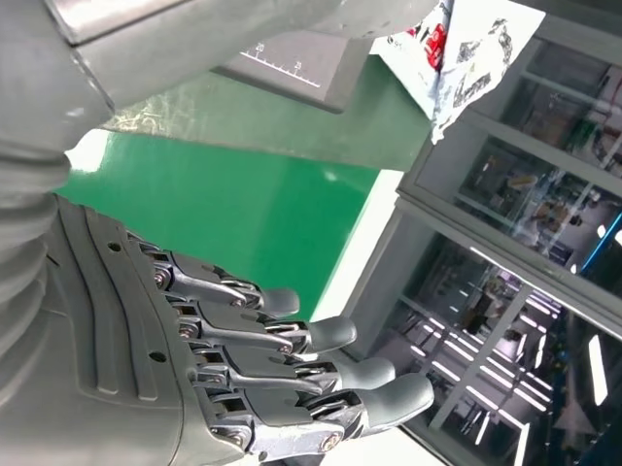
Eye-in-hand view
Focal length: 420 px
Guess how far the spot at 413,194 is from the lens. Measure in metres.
The spot at 413,194 sits about 2.455 m away.
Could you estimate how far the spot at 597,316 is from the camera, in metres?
Maybe 2.028 m.
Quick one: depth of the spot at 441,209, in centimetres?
238.9 cm.
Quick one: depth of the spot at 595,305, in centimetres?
Somewhere near 205.9 cm.
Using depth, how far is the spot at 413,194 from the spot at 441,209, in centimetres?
Best guess: 18.7 cm.
